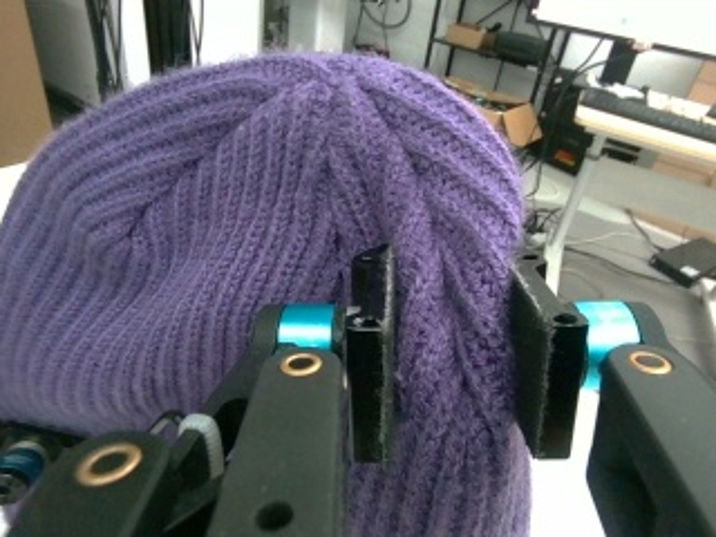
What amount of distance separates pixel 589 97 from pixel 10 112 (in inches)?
73.05

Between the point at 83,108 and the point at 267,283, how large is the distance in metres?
2.475

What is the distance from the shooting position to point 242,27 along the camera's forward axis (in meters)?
2.258

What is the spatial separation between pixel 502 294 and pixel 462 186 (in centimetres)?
2.3

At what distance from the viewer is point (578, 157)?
2583 mm

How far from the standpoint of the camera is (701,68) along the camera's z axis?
6.238ft

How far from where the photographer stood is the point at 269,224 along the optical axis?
0.103 m

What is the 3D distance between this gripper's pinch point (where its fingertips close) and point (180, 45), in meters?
1.399

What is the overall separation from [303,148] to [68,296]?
81 millimetres

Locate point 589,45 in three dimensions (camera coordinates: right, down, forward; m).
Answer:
(1.309, -1.260, 2.641)

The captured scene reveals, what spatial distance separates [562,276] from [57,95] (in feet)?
7.523

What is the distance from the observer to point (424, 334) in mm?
88

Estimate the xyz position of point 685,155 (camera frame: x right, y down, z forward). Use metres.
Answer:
(0.787, -0.272, 1.105)

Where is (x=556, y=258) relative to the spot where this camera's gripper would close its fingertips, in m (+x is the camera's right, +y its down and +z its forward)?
(0.714, -0.044, 1.632)

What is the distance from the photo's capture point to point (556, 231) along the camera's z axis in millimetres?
1755

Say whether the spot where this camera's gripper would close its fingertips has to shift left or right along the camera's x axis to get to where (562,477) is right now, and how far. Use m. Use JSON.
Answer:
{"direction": "right", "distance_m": 0.126}

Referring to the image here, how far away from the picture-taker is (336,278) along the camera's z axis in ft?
0.331

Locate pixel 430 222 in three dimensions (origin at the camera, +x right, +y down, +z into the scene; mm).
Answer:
(14, -9, 94)

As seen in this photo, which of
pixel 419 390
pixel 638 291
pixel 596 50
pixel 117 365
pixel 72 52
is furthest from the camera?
pixel 596 50

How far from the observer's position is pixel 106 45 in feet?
3.752

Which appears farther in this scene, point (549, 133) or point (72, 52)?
point (549, 133)

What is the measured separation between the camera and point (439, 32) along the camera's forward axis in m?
3.016

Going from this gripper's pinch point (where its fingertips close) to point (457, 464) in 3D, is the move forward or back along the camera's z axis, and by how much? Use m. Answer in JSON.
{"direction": "back", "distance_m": 0.024}

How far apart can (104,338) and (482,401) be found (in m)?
0.105

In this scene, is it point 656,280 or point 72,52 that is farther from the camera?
point 72,52

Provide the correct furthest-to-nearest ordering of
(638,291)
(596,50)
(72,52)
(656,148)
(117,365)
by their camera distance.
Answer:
(596,50) > (72,52) > (638,291) > (656,148) > (117,365)
